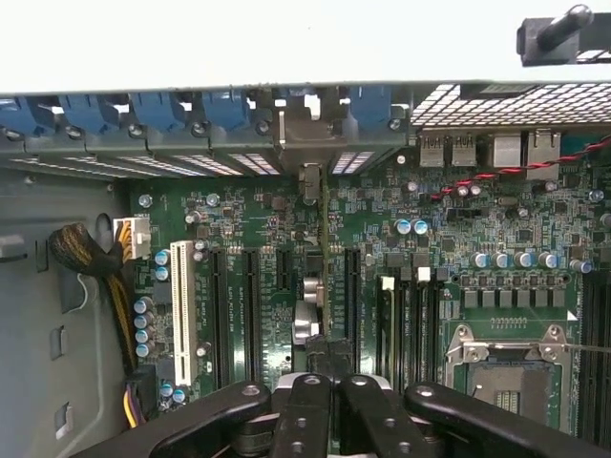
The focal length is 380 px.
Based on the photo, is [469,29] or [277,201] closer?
[469,29]

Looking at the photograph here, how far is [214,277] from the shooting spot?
224 millimetres

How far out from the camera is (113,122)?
4.40 inches

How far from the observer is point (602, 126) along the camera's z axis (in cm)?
18.6

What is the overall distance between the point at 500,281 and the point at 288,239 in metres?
0.129

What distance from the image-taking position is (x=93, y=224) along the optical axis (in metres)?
0.203

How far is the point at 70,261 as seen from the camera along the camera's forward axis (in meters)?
0.162

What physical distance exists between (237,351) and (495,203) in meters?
0.179

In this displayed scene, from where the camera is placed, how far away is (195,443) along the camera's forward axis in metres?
0.085

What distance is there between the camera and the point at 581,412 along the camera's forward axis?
0.227m

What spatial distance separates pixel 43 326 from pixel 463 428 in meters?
0.172

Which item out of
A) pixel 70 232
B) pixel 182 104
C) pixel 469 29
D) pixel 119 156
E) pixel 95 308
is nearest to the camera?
pixel 469 29

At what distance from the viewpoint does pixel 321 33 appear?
2.92 inches

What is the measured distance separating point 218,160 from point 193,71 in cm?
7.2

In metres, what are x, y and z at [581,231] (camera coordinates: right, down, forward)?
(0.165, -0.001, 0.221)

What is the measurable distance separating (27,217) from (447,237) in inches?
8.37

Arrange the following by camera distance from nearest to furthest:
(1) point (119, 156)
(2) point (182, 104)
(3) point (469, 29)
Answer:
(3) point (469, 29)
(2) point (182, 104)
(1) point (119, 156)

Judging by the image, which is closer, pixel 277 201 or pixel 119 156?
pixel 119 156

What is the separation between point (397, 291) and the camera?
0.217m

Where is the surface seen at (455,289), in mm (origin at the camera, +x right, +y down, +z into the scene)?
(91, 34, 225)

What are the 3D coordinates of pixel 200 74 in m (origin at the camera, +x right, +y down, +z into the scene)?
(-0.021, -0.032, 0.075)

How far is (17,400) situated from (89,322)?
5.2 centimetres
